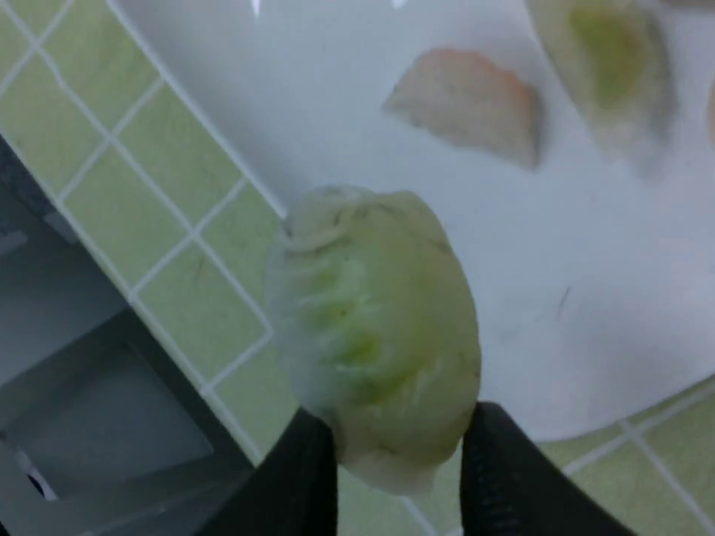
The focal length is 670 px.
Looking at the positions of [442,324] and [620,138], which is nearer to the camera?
[442,324]

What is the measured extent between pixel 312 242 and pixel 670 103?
0.115 metres

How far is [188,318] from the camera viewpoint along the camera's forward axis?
253mm

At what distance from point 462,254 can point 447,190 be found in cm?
2.0

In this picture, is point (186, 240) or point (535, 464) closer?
point (535, 464)

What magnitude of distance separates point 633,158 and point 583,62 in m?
0.029

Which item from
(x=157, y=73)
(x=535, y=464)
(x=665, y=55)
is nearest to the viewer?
(x=535, y=464)

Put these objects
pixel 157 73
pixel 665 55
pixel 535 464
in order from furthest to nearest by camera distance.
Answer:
pixel 157 73 > pixel 665 55 > pixel 535 464

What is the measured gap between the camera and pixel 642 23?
0.559 ft

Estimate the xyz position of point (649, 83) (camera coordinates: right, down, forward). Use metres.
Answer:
(0.074, -0.047, 0.172)

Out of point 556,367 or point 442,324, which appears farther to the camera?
point 556,367

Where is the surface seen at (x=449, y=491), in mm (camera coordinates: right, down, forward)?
(31, 75, 226)

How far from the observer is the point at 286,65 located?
0.707 ft

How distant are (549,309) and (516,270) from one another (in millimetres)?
15

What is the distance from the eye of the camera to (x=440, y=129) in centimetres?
19.7

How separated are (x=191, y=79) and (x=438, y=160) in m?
0.084

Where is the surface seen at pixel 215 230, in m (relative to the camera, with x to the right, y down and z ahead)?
(-0.050, -0.013, 0.242)

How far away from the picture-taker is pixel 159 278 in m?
0.255

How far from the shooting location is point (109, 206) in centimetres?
25.7

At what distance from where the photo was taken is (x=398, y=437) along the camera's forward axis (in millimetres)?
100

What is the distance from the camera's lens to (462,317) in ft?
0.345

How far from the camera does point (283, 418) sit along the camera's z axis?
0.246 m
